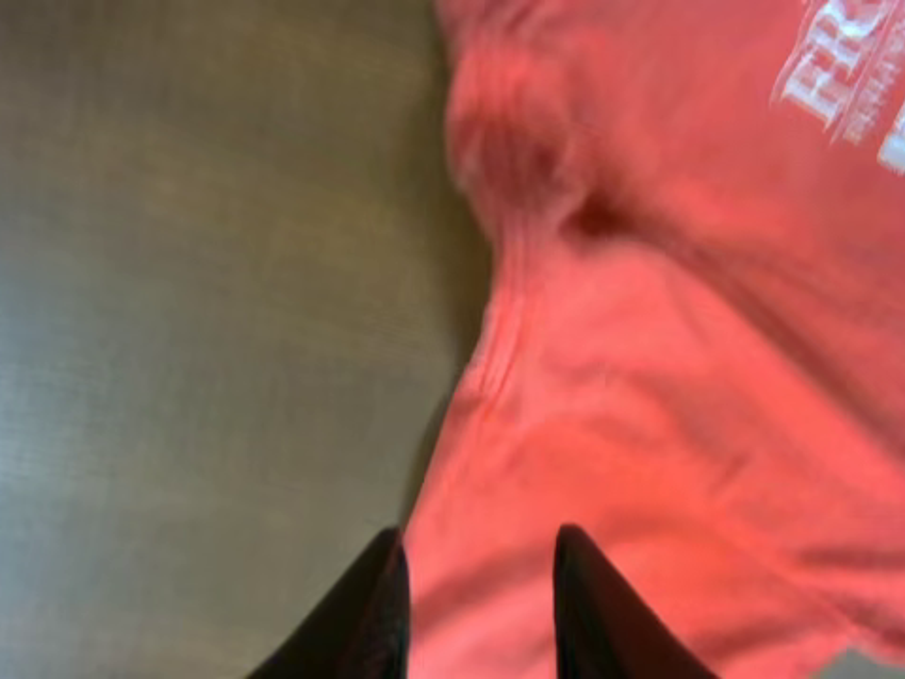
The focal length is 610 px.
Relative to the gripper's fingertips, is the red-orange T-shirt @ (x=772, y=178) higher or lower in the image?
In the image, the red-orange T-shirt @ (x=772, y=178) appears higher than the gripper's fingertips.
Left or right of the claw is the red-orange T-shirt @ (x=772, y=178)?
Going by the photo, right.
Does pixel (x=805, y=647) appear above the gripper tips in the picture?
No.
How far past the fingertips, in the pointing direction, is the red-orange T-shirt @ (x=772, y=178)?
Roughly 6.2in ahead of the tips.
